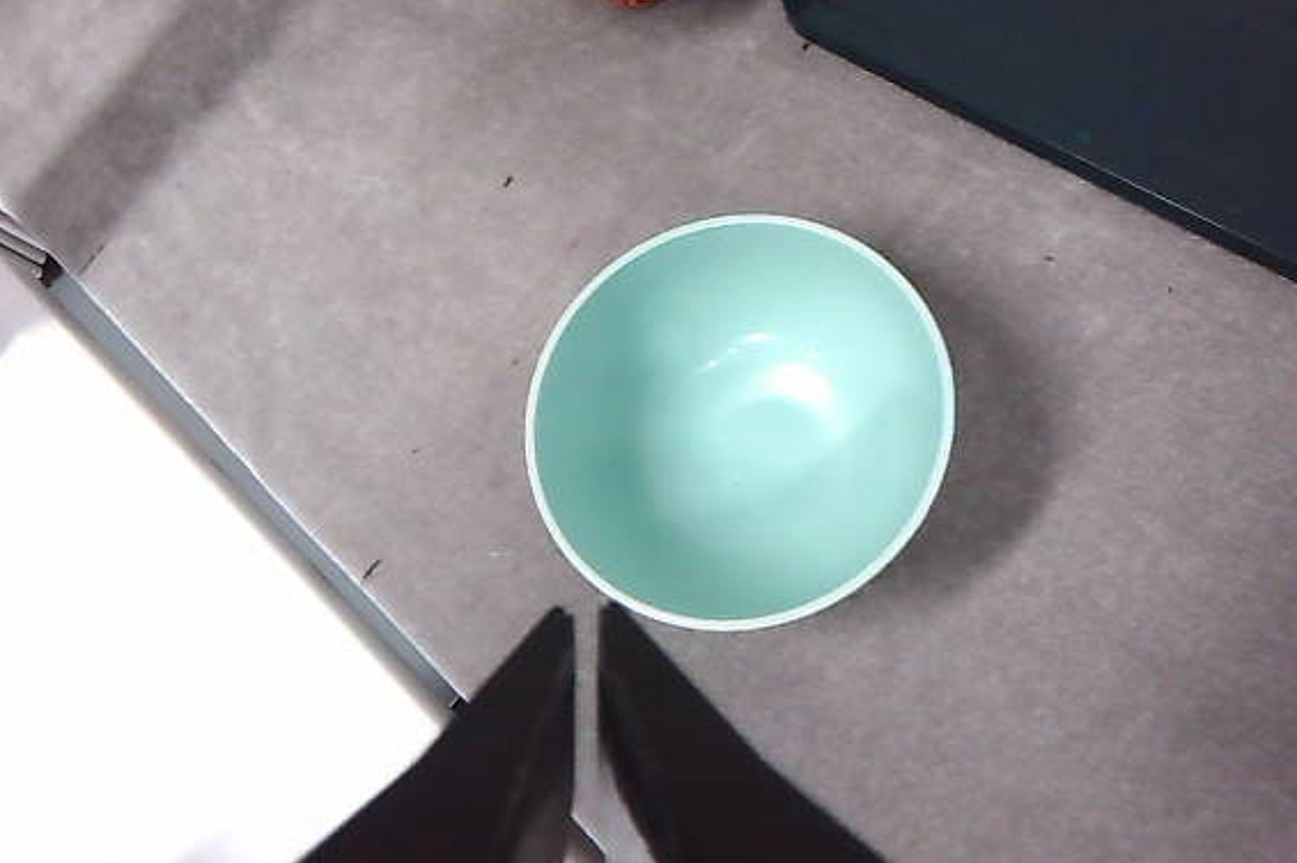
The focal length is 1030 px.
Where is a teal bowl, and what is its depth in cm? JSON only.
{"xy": [742, 395], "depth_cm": 33.8}
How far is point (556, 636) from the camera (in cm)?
11.2
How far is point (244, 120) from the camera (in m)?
0.473
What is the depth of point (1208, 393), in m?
0.293
